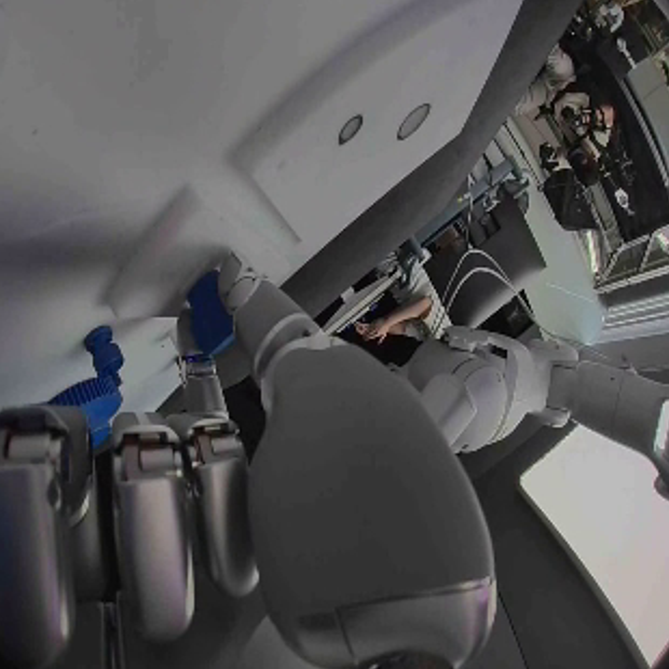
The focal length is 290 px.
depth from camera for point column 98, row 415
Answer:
about 118mm
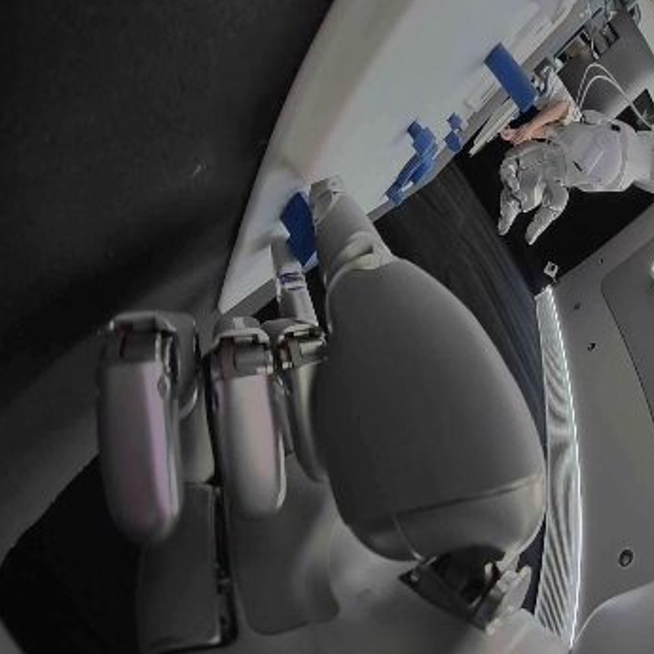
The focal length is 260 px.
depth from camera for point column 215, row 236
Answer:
about 108mm
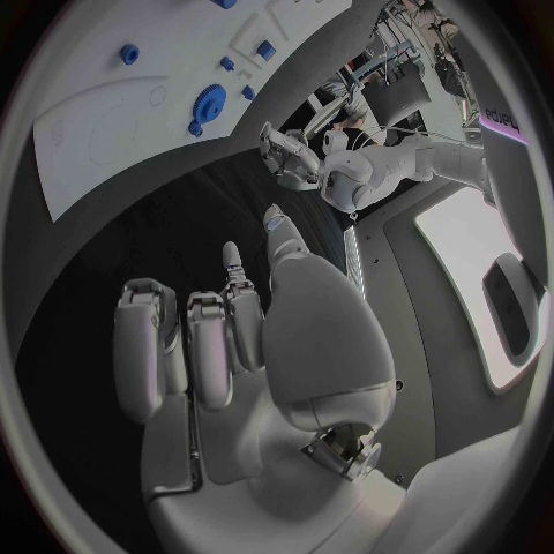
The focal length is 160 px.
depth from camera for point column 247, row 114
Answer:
about 325mm
